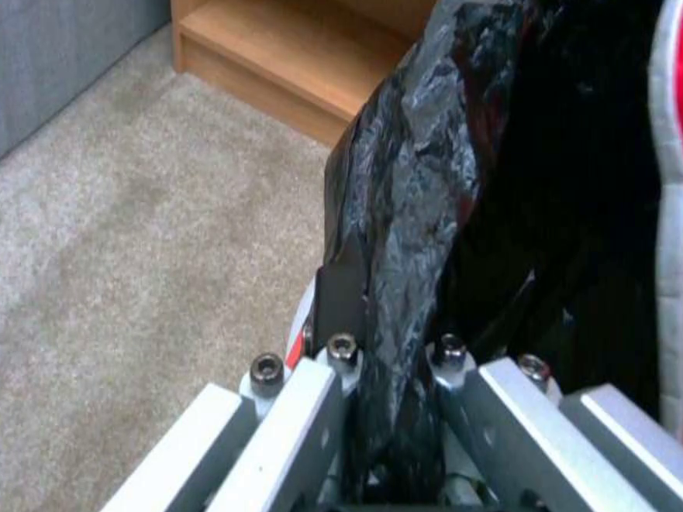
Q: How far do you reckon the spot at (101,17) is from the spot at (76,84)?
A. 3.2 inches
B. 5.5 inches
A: A
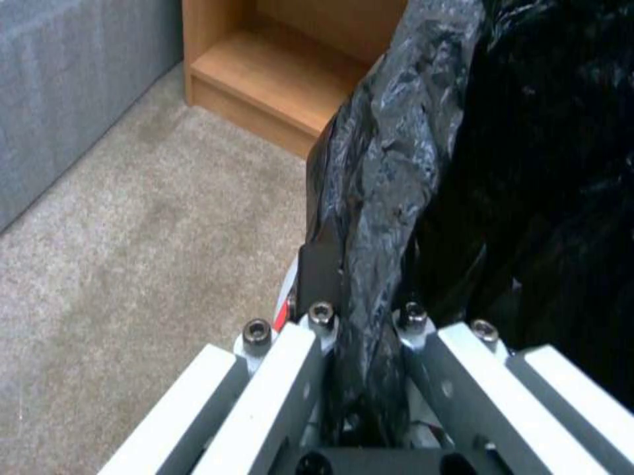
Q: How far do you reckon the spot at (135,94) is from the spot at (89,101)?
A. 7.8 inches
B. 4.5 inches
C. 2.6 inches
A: B
